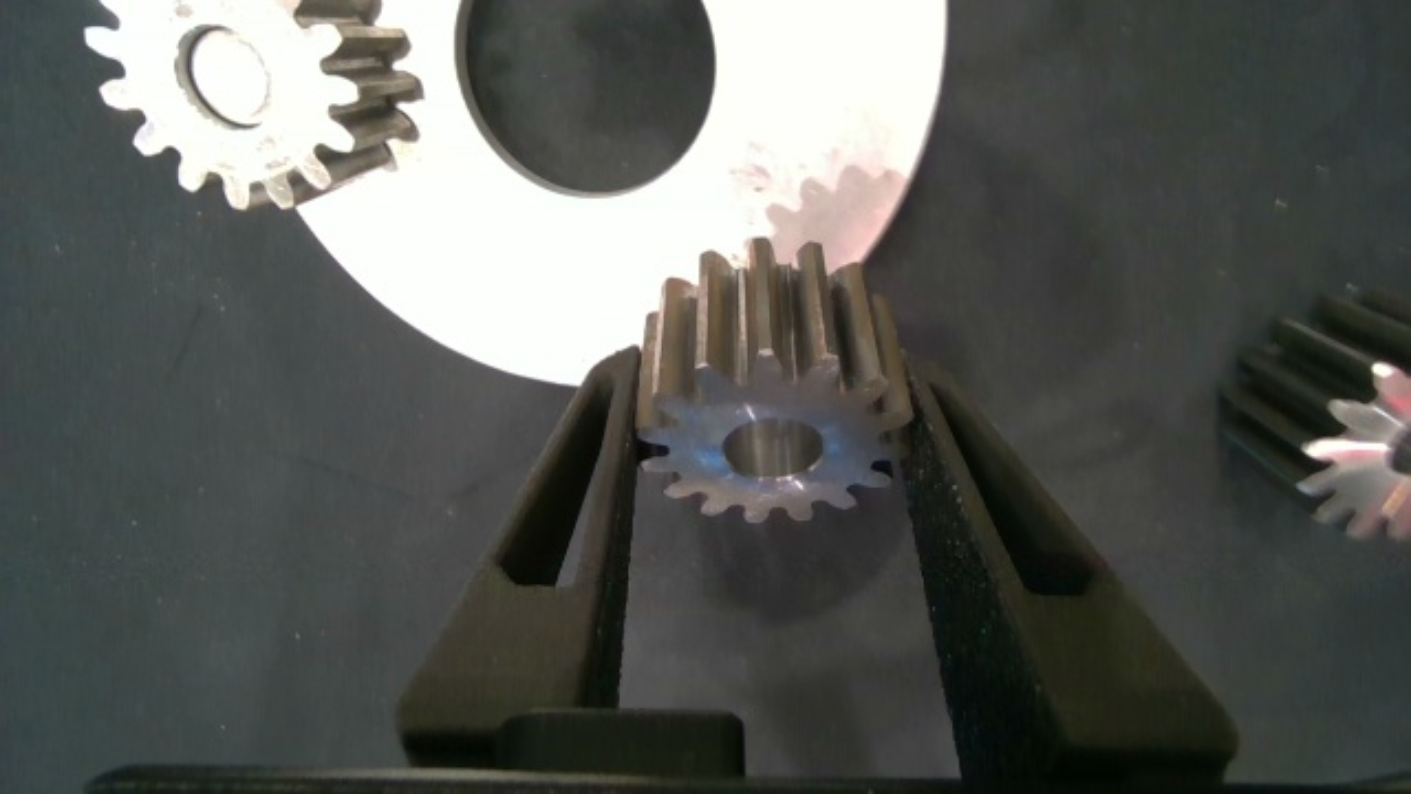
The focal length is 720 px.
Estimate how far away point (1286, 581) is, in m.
0.206
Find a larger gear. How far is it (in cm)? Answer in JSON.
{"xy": [1356, 428], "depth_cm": 15.2}
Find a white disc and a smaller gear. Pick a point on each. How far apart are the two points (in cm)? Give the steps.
White disc: at (849, 100), depth ≈ 14.4 cm
Smaller gear: at (770, 451), depth ≈ 11.5 cm
Offset across the image ≈ 7.1 cm
Depth offset = 14.4 − 11.5 = 2.9 cm
Distance = √(offset across the image² + depth offset²) = √(7.1² + 2.9²) = 7.7 cm
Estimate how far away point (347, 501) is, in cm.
19.2
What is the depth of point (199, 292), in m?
0.166
